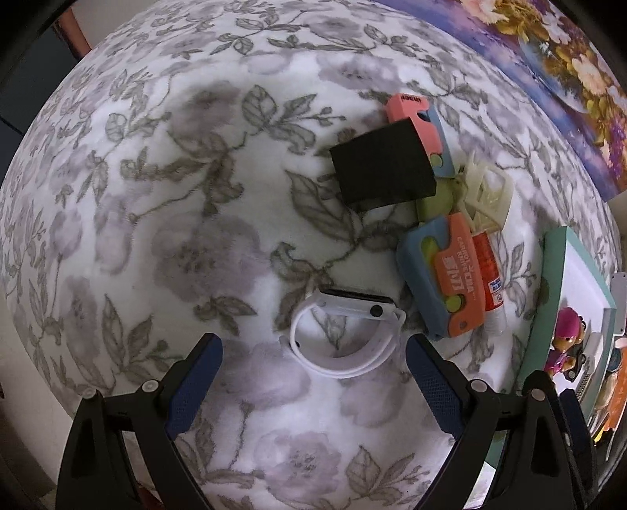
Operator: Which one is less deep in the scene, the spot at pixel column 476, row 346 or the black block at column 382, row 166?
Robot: the black block at column 382, row 166
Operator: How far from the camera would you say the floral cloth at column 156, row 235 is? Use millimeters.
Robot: around 133 millimetres
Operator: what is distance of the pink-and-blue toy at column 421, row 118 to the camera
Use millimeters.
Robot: around 133 millimetres
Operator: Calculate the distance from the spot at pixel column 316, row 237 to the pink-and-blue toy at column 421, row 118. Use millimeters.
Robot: around 116 millimetres
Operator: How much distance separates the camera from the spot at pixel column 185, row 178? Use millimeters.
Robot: around 137 millimetres
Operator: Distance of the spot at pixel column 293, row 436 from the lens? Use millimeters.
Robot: around 127 millimetres
